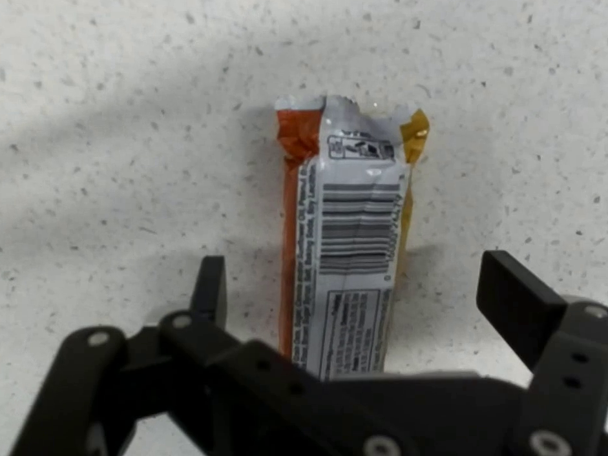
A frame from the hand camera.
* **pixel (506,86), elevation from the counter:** 0.0cm
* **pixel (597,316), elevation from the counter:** 6.7cm
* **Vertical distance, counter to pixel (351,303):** 2.6cm
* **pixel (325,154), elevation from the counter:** 2.1cm
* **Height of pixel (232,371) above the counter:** 9.3cm
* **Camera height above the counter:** 16.2cm
